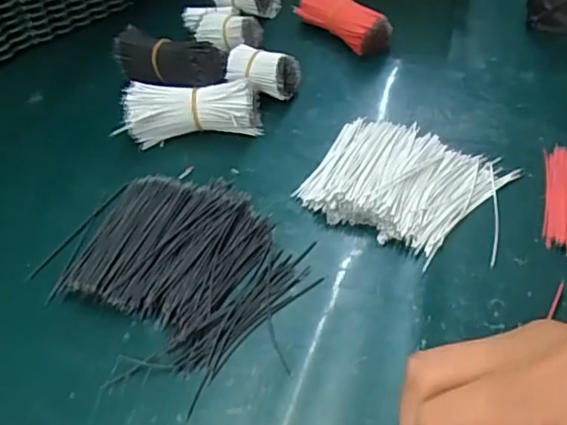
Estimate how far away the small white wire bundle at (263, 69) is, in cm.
45.4
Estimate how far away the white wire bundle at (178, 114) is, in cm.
42.3
